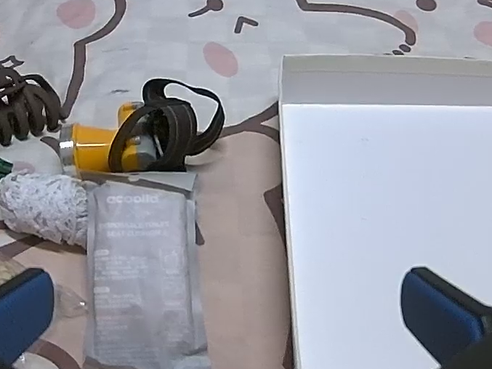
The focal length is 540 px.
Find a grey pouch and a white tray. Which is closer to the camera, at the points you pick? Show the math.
Grey pouch: at (145, 327), depth ≈ 29.4 cm
White tray: at (480, 173), depth ≈ 40.4 cm
Compare the depths: 29.4 < 40.4
Closer to the camera: grey pouch
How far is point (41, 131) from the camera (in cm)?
43.7
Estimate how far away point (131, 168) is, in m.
0.36
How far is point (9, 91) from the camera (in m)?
0.41
